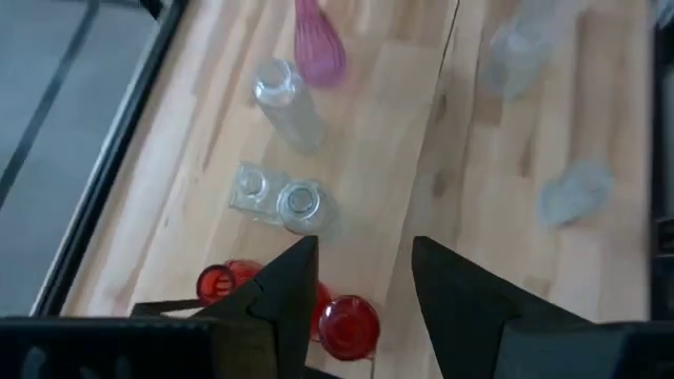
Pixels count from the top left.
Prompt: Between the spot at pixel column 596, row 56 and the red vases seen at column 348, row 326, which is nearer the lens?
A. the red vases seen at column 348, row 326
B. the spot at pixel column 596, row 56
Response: A

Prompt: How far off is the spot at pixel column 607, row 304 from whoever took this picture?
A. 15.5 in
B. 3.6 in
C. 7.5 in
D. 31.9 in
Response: A

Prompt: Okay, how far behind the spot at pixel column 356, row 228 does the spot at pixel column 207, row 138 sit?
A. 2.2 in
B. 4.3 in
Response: B

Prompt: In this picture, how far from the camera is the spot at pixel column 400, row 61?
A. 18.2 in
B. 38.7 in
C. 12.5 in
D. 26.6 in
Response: A

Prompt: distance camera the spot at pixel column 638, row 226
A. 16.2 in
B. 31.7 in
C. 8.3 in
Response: A

